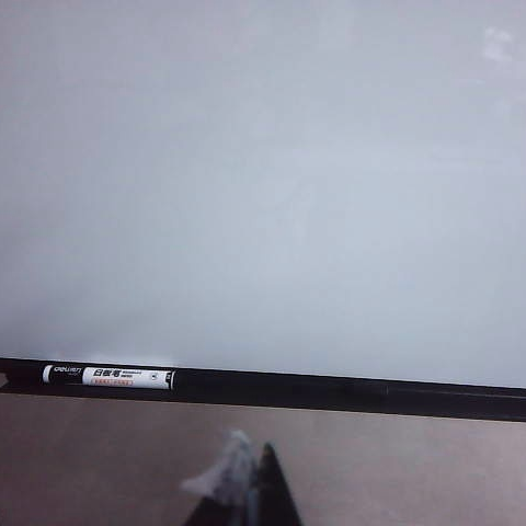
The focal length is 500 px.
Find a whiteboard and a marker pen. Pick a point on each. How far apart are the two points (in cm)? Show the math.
Whiteboard: at (359, 189), depth ≈ 38.1 cm
Marker pen: at (59, 375), depth ≈ 46.8 cm
Offset in the image plane ≈ 31.5 cm
Depth offset = 46.8 - 38.1 = 8.7 cm
Total distance = √(offset in the image plane² + depth offset²) = √(31.5² + 8.7²) = 32.7 cm
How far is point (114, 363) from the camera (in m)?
0.470
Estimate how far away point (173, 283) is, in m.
0.428
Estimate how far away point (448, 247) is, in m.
0.393
